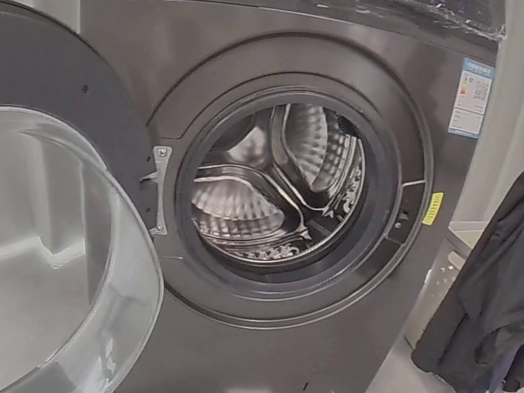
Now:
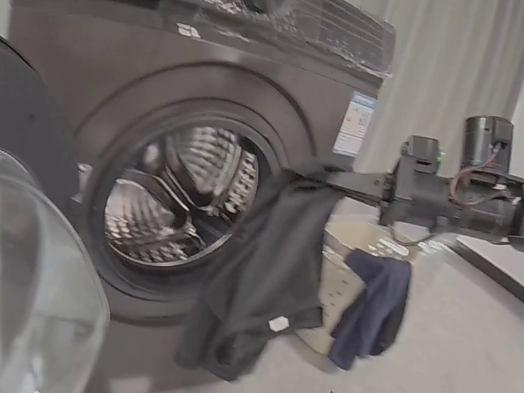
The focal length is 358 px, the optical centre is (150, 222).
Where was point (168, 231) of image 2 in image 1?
[280, 232]
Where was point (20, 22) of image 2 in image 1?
[89, 13]
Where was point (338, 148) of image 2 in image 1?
[453, 127]
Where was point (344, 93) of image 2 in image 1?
[452, 60]
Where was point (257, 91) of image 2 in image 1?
[345, 61]
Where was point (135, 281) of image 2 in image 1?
[228, 275]
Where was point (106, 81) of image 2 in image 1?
[179, 61]
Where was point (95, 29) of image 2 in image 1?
[161, 11]
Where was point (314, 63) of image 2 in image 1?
[410, 26]
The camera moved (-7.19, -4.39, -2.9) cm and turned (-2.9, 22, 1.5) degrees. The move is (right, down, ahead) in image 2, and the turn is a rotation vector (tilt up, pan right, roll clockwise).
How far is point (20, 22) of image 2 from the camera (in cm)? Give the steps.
Same point in image 1: (89, 13)
Lens distortion: too large to triangulate
Estimated depth ≈ 34.6 cm
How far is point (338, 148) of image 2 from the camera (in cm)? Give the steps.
Same point in image 1: (453, 127)
Lens distortion: too large to triangulate
Estimated depth ≈ 56.0 cm
